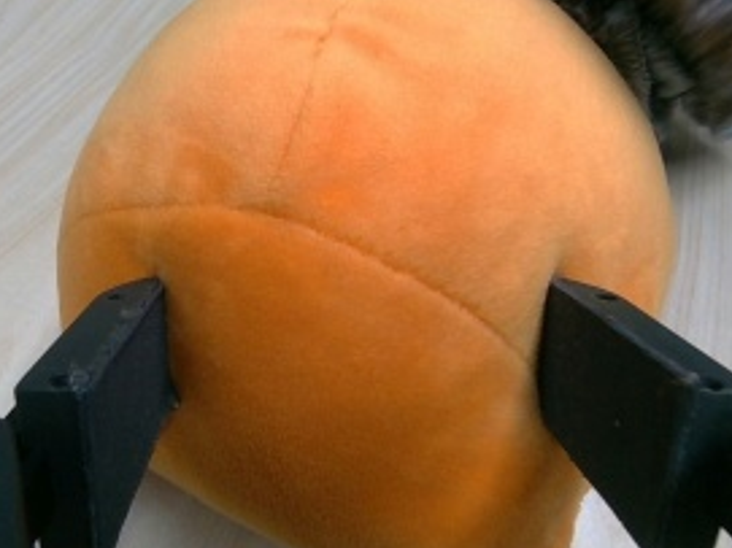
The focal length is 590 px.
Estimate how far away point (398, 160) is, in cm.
8.3
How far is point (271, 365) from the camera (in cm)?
8.7
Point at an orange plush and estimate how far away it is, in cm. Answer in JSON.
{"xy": [368, 155], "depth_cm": 8.3}
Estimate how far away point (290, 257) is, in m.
0.083
